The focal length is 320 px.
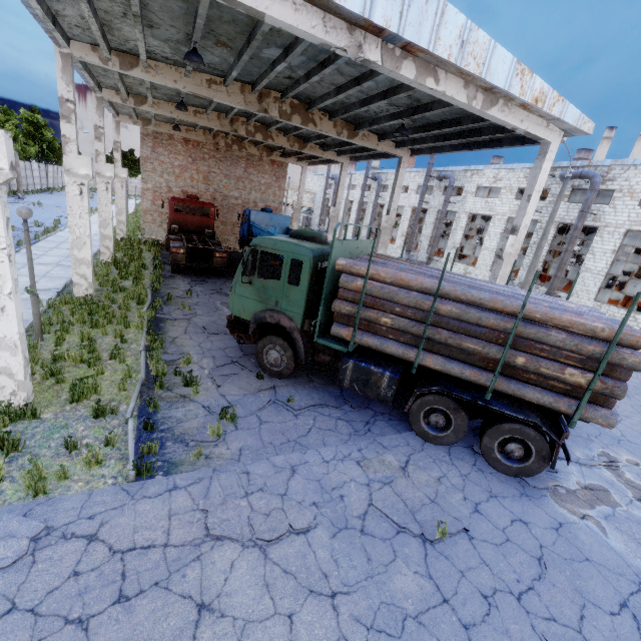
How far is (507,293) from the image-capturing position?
21.9ft

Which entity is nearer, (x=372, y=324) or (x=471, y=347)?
(x=471, y=347)

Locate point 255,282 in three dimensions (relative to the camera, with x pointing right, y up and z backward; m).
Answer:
(-1.68, 0.97, -8.31)

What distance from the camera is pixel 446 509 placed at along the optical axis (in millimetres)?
5703

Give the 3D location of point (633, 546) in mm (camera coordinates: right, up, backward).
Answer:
(5539, -3997, -5672)

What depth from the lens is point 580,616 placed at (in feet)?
14.5

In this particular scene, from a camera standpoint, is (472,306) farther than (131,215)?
No

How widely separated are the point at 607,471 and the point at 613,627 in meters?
4.33

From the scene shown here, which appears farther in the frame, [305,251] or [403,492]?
[305,251]

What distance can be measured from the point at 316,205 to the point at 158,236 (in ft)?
152

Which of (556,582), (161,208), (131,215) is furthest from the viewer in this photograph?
(131,215)

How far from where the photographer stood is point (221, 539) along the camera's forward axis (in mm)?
4543

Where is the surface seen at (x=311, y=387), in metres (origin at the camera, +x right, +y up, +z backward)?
(-0.23, -1.83, -8.79)

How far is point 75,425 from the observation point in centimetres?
605

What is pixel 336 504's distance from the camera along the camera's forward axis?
541cm

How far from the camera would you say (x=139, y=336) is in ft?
32.3

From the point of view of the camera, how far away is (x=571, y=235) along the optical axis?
23766mm

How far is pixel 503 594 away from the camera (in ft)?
14.8

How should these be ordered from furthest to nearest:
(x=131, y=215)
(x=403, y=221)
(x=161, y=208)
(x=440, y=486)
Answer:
(x=403, y=221) > (x=131, y=215) > (x=161, y=208) > (x=440, y=486)

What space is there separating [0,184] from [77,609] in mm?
6046

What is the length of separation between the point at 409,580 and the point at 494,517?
7.46ft

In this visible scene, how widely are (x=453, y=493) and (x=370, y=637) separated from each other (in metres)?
3.04

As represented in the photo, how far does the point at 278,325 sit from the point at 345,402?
265cm
